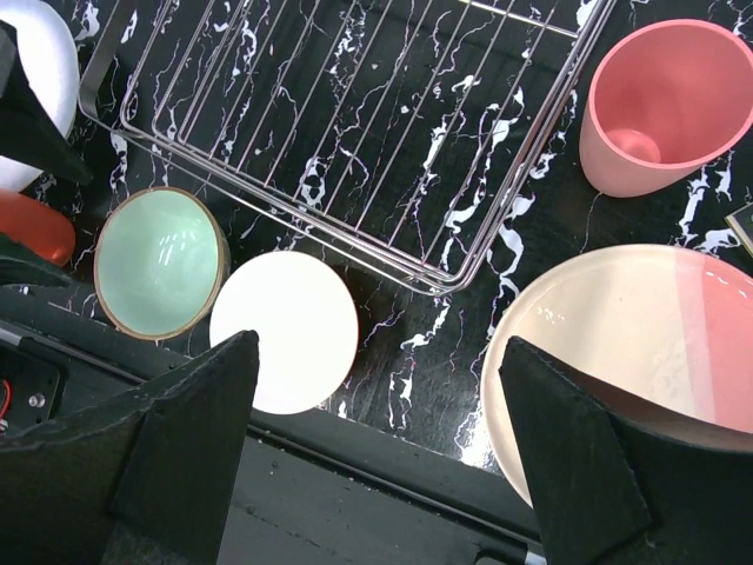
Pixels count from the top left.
If the camera panned left, would the mint green bowl located at column 160, row 258's distance from the centre of the view grow?
=> no
Where should a robot be, right or left of the mint green bowl located at column 160, row 258, to pull it away from the side edge of the picture it's nearest?
=> right
